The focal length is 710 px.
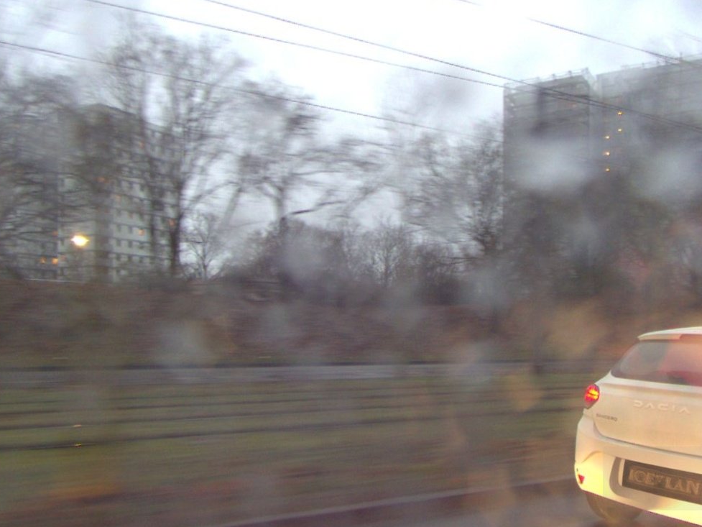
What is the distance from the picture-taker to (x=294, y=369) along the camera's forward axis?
54.8ft

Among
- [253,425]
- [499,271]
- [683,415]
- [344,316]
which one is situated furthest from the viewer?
[499,271]

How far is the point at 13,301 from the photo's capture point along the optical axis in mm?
24590

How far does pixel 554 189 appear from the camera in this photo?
32893mm

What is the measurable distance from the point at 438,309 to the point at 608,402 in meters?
32.1

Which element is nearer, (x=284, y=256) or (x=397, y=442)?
(x=397, y=442)

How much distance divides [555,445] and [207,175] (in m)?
35.2

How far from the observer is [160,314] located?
26.7 meters

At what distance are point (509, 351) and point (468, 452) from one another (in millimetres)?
25665

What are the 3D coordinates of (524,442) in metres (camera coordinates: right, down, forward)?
(1.14, 1.13, 4.63)

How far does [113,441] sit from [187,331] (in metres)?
19.3

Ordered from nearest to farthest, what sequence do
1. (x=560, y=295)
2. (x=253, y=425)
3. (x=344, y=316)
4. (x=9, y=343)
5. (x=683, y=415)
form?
(x=683, y=415) → (x=253, y=425) → (x=9, y=343) → (x=344, y=316) → (x=560, y=295)

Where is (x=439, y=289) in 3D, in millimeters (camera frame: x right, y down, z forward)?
(4933, 1416, 39720)

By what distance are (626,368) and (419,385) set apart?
34.8 ft

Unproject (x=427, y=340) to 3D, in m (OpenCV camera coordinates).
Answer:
(3.46, 3.34, 31.74)

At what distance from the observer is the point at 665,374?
4024 mm

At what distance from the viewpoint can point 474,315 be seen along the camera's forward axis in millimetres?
36917

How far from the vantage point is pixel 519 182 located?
30469mm

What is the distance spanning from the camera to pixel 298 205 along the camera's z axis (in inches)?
1162

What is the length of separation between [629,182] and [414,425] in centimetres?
1780

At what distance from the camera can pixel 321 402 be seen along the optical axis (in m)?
11.0

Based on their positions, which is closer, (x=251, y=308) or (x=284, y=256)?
(x=251, y=308)
